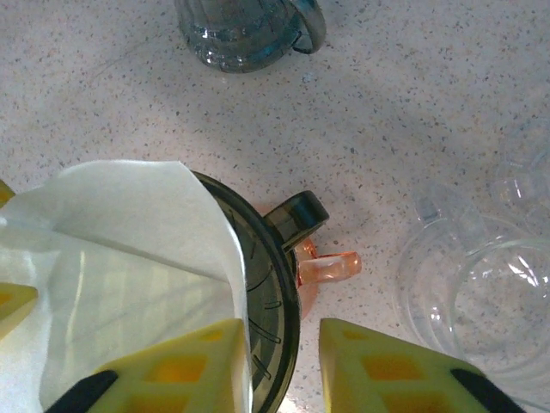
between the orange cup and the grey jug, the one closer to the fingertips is the orange cup.
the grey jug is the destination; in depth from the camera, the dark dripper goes farther
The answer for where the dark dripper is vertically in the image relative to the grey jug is down.
